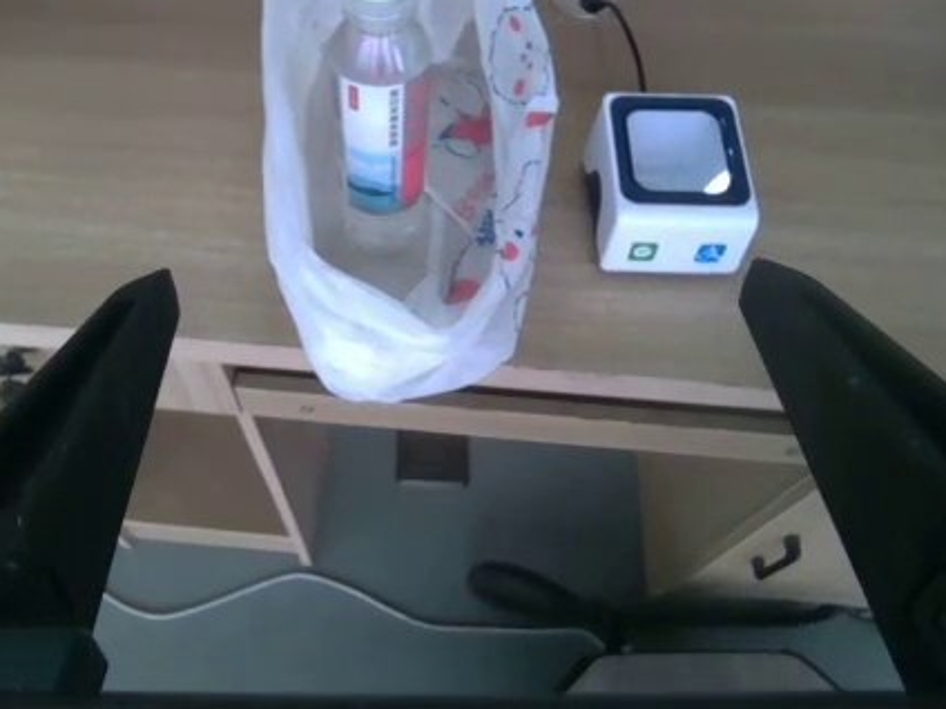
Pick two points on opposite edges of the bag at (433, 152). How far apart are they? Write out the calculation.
Real size ~ 16.9 cm
Edges: (263, 155), (547, 150)
Apparent size = sqrt((547 - 263)**2 + (155 - 150)**2) = 284 px
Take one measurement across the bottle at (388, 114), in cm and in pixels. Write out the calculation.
Real size ~ 4.9 cm
Edges: (340, 114), (427, 114)
Apparent size = 427 - 340 = 87 px
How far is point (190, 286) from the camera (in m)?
0.498
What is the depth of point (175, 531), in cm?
103.2
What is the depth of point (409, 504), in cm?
112.8
